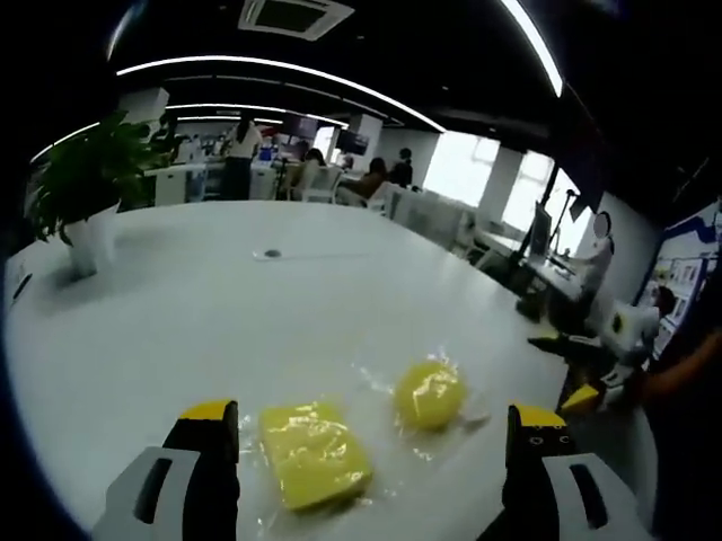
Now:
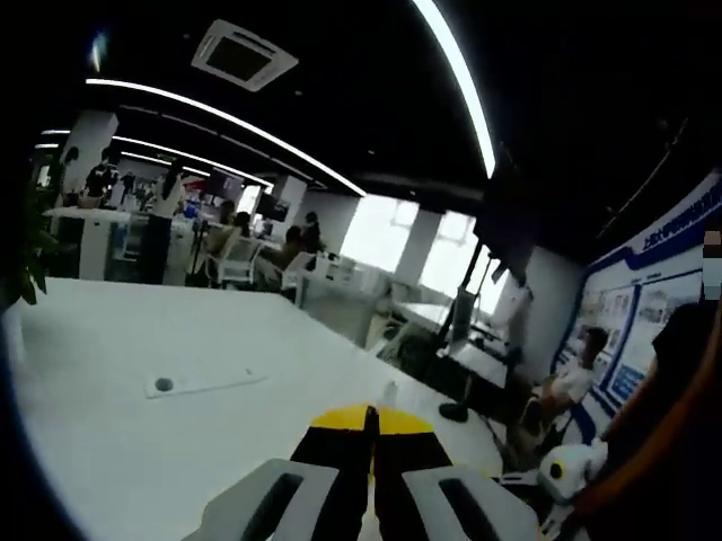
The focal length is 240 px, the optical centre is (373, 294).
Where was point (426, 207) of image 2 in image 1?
[507, 145]
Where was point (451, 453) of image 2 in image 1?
[526, 338]
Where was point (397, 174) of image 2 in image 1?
[475, 110]
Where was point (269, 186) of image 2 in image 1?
[343, 126]
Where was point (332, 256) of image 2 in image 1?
[415, 188]
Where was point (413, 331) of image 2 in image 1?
[494, 262]
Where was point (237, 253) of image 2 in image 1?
[318, 182]
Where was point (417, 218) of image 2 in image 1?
[499, 155]
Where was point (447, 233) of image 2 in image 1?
[529, 173]
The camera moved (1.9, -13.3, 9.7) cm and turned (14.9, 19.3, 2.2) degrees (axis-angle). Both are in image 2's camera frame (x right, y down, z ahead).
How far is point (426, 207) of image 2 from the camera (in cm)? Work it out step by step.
In image 1: (507, 145)
Lens distortion: too large to triangulate
Estimated depth ~ 501.2 cm
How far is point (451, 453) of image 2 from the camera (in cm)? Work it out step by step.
In image 1: (526, 338)
Lens distortion: too large to triangulate
Estimated depth ~ 43.0 cm
